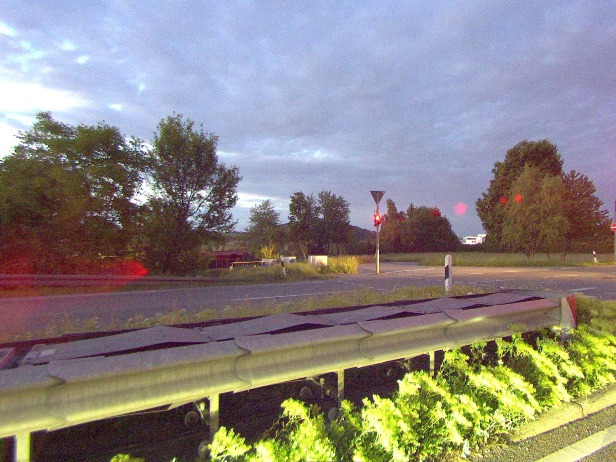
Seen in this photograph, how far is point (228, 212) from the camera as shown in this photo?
1934 cm

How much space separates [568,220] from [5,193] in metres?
38.9

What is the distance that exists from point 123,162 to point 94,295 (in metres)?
5.83

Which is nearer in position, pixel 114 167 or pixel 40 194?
pixel 114 167

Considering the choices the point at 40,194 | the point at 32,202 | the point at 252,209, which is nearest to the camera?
the point at 40,194

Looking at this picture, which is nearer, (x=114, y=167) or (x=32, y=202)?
(x=114, y=167)

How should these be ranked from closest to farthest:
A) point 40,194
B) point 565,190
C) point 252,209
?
point 40,194, point 565,190, point 252,209

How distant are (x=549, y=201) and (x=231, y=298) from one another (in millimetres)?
31113

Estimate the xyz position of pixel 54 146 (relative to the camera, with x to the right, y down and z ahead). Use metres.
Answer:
(-9.24, -2.96, 14.44)

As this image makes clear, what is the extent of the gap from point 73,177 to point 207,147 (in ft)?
17.0

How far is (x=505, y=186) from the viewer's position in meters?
37.4

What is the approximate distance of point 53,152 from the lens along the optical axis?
14455 millimetres

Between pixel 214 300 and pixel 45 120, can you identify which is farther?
pixel 45 120

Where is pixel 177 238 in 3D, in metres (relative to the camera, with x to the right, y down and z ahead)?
(-5.93, 0.34, 17.72)

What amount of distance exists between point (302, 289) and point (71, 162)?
33.2ft

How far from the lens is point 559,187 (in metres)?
31.3

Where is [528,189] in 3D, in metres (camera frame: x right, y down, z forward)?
(19.71, -3.53, 32.78)

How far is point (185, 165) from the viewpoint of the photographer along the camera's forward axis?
16533mm

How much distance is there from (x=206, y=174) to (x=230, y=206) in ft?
6.81

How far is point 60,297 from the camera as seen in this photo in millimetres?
11404

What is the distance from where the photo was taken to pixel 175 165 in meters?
15.5

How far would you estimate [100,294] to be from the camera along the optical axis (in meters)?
12.2

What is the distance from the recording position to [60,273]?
1530 centimetres
